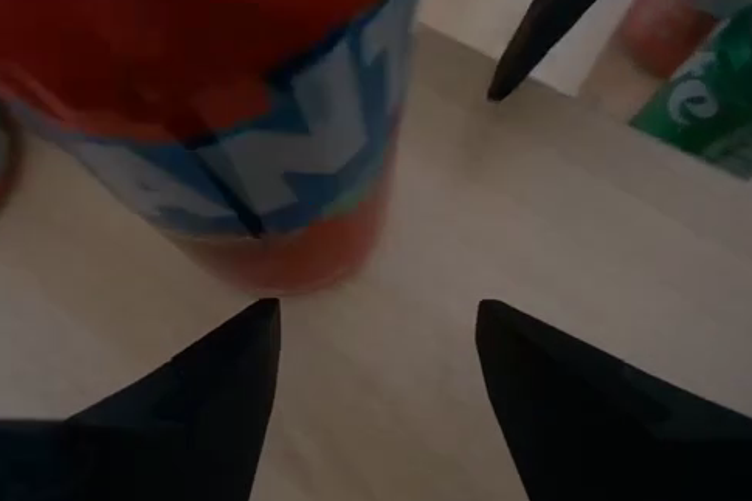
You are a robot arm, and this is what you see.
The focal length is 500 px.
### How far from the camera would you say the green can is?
20.8 cm

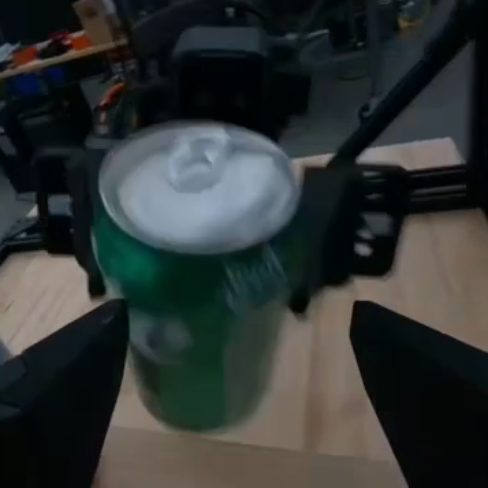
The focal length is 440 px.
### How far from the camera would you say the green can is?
11.4 cm

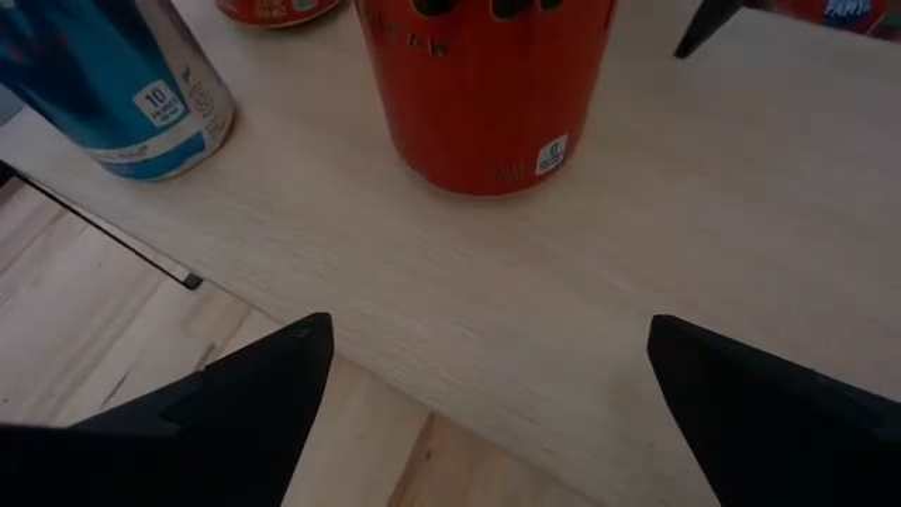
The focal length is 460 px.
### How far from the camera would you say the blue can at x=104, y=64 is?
12.4 cm

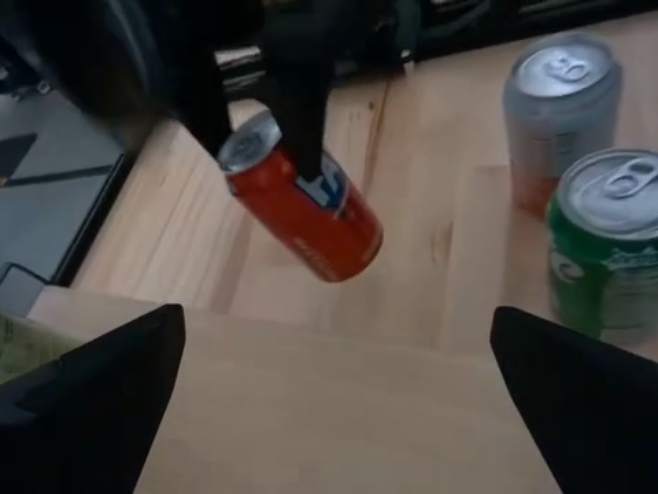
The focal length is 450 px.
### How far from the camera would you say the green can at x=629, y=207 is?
19.8 cm

